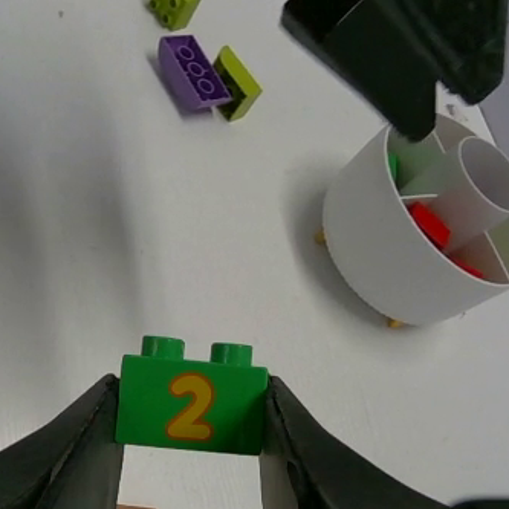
Prompt: Tell me the actual length of the green brick at pixel (178, 402). (Unit: cm) No need to be exact. Format: JSON
Response: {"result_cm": 3}

Prompt: Hey, how wide's the green brick at pixel (178, 402) (cm)? No need to be exact. Format: JSON
Response: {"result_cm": 2}

Prompt: What's the z-distance of the green brick at pixel (178, 402) from the camera (cm)? No need to be exact. Format: JSON
Response: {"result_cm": 13}

